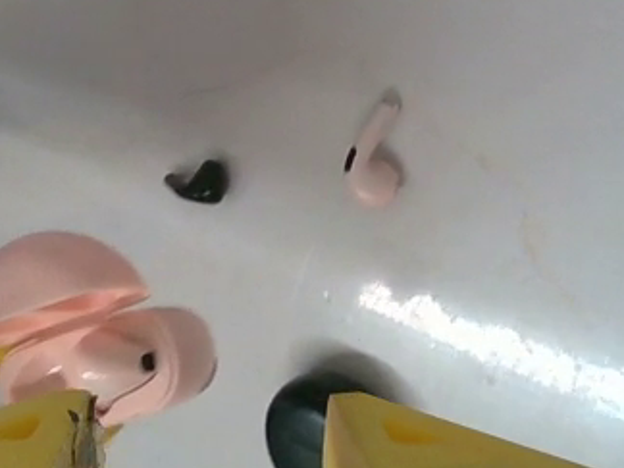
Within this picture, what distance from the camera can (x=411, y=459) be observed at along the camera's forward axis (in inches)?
3.03

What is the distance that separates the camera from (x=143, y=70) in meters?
0.291

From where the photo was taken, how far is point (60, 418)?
0.263ft

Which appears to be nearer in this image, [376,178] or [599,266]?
[599,266]

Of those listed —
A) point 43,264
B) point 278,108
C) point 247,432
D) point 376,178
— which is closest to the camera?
point 43,264

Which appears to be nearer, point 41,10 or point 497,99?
point 497,99

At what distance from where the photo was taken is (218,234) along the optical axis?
0.288 metres

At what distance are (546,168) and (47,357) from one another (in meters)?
0.136

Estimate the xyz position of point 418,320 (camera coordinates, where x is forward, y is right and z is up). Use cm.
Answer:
(24.5, 3.2, -2.6)

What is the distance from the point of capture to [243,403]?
30.2cm

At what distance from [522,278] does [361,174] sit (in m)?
0.054

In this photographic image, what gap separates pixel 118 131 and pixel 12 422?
9.56 inches

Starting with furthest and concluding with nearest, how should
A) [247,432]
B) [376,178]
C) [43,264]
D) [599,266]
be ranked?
[247,432]
[376,178]
[599,266]
[43,264]

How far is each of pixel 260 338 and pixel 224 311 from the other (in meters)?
0.019

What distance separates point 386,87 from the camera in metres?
0.231

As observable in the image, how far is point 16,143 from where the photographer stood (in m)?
0.357

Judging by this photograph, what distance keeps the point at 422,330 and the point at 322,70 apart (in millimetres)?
87

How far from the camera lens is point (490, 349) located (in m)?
0.234

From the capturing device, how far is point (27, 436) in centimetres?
7.7

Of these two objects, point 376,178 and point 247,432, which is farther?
point 247,432

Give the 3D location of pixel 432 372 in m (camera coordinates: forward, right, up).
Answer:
(0.248, 0.036, -0.042)

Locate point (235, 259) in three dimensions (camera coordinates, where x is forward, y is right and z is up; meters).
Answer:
(0.286, -0.029, -0.009)

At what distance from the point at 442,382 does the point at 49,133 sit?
20.8 cm
